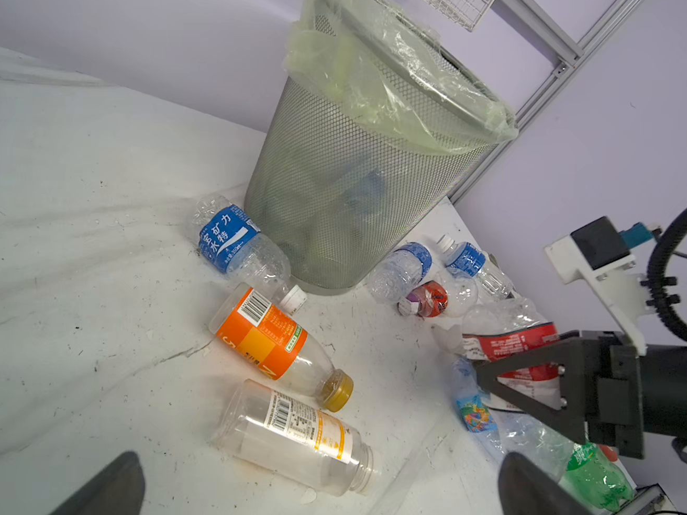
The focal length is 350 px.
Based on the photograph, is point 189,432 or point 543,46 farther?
point 543,46

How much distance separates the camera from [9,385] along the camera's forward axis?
253 mm

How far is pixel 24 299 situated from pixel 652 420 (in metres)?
0.49

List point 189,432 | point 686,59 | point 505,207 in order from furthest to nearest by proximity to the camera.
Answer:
point 505,207 → point 686,59 → point 189,432

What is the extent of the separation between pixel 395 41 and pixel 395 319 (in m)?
0.37

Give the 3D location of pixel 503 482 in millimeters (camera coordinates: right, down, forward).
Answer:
(43, 57, 95)

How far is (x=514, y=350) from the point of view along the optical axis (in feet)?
1.01

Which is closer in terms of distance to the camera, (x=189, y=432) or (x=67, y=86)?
(x=189, y=432)

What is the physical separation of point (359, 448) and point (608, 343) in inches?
8.40

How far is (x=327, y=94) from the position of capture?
0.33 metres

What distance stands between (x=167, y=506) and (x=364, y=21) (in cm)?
38.5

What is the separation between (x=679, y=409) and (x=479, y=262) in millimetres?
485

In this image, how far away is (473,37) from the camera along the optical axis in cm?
72.6

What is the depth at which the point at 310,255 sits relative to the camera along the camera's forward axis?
44.4 cm

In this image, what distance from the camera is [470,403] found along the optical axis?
466mm

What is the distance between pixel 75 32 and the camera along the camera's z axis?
49.8 cm

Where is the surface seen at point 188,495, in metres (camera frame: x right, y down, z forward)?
(-0.125, 0.180, 0.271)

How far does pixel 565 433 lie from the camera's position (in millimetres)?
258

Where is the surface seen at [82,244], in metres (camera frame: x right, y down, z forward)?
(-0.271, -0.012, 0.352)

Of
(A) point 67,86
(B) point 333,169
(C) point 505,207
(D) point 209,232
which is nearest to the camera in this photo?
(B) point 333,169

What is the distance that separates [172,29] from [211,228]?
13.77 inches

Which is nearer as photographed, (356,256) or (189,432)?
(189,432)

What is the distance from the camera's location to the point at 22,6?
45.9 centimetres
